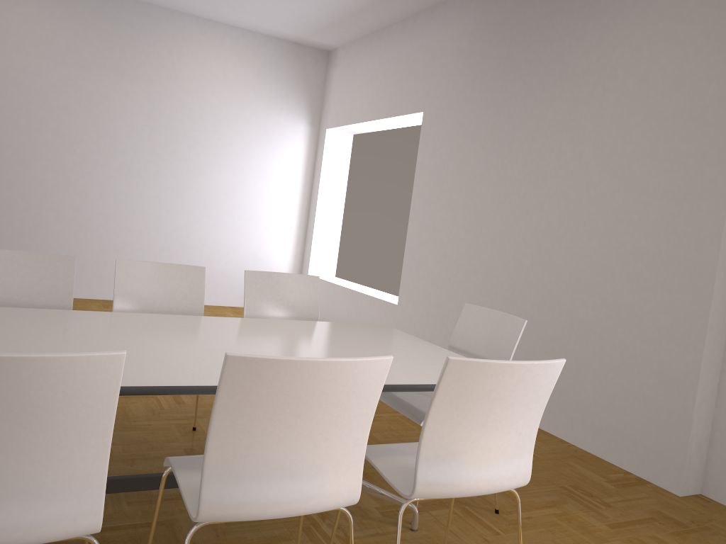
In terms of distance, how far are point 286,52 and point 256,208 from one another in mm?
2060

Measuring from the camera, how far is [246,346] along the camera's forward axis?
2573 millimetres

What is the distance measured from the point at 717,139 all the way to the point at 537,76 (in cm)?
164

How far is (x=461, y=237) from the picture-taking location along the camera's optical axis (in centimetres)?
547

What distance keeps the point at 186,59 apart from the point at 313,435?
6.82 m

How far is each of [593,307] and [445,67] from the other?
9.39 ft

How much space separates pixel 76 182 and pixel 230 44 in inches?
98.0

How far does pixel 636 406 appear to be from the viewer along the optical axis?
150 inches

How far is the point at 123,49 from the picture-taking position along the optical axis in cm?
722

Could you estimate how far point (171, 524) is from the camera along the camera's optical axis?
2.49 metres

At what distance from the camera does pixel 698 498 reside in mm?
3517

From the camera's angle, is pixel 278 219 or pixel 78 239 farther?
pixel 278 219

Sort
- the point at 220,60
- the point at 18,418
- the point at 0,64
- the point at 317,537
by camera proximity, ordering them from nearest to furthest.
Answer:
the point at 18,418
the point at 317,537
the point at 0,64
the point at 220,60

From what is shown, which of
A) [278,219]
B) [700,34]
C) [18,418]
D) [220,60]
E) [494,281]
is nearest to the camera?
[18,418]

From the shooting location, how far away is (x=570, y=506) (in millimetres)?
3169

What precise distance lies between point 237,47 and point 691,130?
5743 mm

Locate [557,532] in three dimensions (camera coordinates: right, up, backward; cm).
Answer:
(89, -125, -287)

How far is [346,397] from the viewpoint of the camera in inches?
67.0

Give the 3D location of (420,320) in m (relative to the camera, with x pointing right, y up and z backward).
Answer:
(0.54, -0.58, -5.93)

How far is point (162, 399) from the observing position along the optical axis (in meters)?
4.02

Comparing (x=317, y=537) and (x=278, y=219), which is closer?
(x=317, y=537)

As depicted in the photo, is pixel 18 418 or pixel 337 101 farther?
pixel 337 101

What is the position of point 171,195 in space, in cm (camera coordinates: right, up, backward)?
(-232, 78, -765)
